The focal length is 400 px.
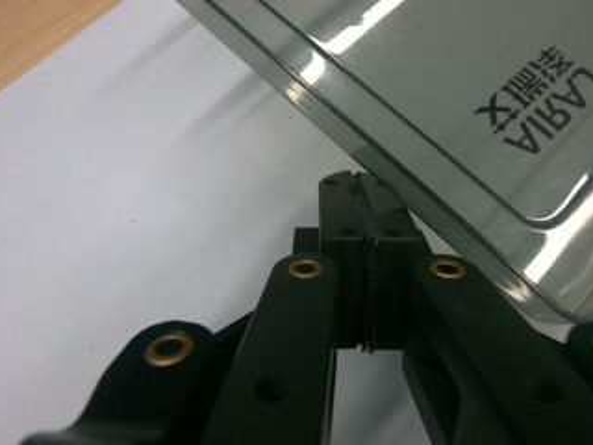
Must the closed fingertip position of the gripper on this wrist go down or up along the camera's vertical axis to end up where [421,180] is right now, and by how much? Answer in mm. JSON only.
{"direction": "up", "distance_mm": 17}

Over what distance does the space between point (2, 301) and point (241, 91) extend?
0.097m

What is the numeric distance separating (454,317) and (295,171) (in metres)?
0.071

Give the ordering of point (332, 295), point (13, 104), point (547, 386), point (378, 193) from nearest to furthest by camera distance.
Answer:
point (547, 386) < point (332, 295) < point (378, 193) < point (13, 104)

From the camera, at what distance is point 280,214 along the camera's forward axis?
4.58 inches

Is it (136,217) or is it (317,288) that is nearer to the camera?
(317,288)

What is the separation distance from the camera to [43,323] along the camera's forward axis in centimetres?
11.8

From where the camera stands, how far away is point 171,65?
14.9 centimetres

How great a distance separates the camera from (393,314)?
8.4 centimetres

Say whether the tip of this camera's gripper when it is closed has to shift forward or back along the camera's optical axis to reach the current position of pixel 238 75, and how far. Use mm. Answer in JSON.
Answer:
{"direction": "forward", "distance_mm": 29}

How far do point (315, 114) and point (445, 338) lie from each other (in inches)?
3.05

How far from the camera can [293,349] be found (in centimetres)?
5.8

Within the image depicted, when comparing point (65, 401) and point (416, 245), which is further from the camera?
point (65, 401)

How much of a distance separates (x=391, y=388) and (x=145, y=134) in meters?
0.110

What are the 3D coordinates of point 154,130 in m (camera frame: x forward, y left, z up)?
(0.138, 0.047, 0.031)

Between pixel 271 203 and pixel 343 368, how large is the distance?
2.03 inches

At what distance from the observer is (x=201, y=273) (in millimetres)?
114

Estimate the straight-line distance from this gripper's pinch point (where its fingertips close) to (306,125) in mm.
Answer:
41

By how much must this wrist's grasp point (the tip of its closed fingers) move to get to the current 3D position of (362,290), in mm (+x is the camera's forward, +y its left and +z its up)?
(-27, 5, -8)

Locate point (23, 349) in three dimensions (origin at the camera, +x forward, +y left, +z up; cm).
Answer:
(11.6, 7.5, -3.5)

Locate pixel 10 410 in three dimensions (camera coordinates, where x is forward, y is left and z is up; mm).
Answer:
(110, 75, -49)

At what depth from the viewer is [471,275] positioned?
0.074 meters

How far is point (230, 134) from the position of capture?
13.1 cm

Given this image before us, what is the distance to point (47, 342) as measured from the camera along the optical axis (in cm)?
11.6

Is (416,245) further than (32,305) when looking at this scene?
No

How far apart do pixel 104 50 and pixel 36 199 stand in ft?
0.209

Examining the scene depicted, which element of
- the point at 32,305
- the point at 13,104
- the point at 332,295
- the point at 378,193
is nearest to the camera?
the point at 332,295
